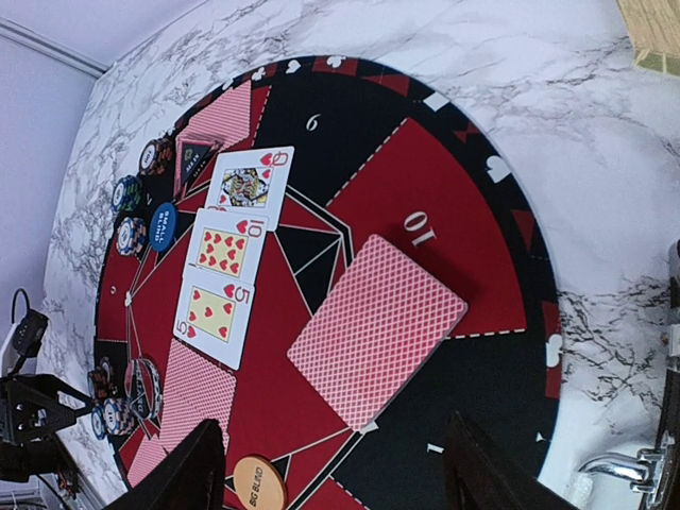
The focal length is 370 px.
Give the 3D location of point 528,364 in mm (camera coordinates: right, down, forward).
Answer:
(94, 53, 152)

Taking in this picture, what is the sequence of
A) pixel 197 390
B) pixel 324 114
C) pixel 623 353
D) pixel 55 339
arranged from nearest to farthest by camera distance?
1. pixel 623 353
2. pixel 324 114
3. pixel 197 390
4. pixel 55 339

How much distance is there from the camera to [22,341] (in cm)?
29.7

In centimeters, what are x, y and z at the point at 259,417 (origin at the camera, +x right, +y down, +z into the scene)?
(-4.9, 11.2, 23.0)

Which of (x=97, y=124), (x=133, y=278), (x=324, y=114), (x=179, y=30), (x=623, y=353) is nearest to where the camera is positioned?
(x=623, y=353)

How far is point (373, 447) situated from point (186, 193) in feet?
0.86

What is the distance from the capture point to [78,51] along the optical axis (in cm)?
57.7

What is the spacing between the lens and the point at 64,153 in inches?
24.39

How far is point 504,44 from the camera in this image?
7.27 inches

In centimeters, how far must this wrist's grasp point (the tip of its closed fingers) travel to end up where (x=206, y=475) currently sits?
3.7

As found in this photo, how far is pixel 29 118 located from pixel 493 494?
0.89m

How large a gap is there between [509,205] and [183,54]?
1.425 ft

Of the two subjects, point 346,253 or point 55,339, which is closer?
point 346,253

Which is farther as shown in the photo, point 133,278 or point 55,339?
point 55,339

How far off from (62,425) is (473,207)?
1.342ft

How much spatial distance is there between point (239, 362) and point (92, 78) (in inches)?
30.58

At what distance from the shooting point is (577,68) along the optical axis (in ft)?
0.52

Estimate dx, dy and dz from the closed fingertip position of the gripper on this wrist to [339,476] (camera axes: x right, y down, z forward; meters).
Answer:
(0.004, 0.081, 0.098)

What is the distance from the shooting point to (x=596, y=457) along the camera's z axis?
119 mm

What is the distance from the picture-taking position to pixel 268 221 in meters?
0.26

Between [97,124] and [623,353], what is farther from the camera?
[97,124]

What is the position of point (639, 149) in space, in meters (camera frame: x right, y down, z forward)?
(0.158, -0.053, 0.136)

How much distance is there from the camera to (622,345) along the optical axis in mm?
130

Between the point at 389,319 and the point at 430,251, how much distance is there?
4.2cm

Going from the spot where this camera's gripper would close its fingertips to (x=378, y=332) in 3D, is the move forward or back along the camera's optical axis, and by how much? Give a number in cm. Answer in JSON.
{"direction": "forward", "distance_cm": 8.9}

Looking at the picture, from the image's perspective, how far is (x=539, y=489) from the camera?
0.06m

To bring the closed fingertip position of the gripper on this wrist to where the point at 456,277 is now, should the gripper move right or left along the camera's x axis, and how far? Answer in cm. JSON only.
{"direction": "right", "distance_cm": 6.3}
